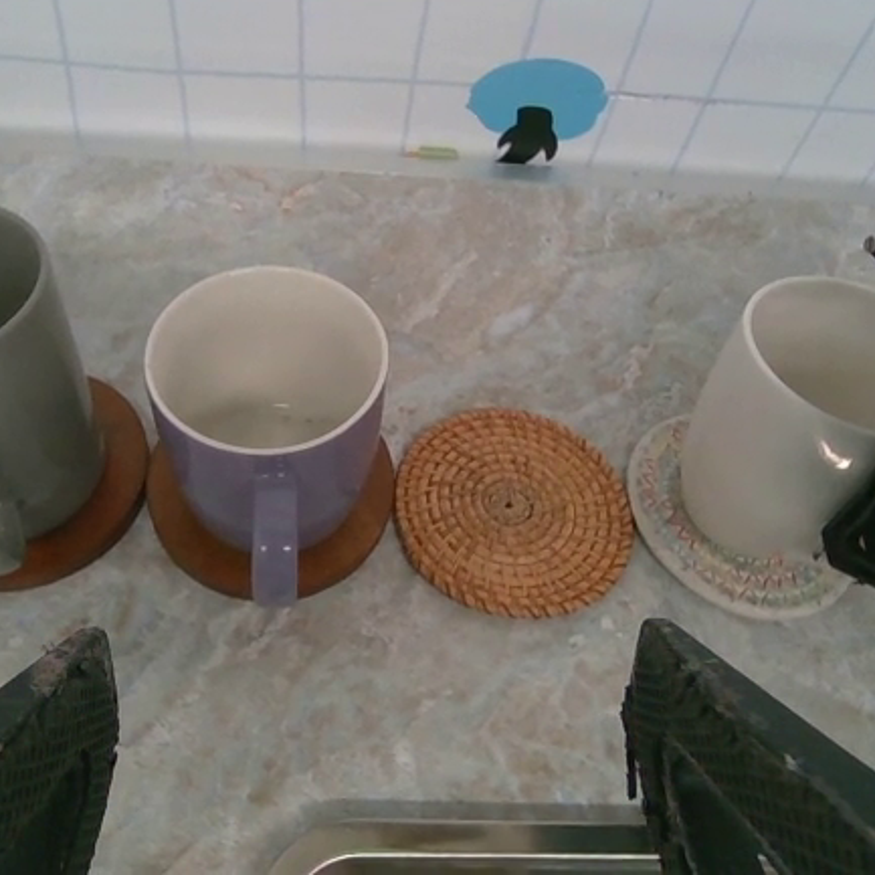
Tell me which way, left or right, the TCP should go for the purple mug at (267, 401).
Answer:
left
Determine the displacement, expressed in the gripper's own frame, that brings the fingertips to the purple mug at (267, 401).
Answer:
left: 0.045 m, down: 0.094 m, forward: 0.246 m
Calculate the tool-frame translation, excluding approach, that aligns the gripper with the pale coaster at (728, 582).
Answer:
right: 0.154 m, down: 0.153 m
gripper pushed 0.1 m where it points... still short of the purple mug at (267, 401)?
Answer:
yep
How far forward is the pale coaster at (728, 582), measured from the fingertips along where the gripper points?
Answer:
approximately 0.192 m
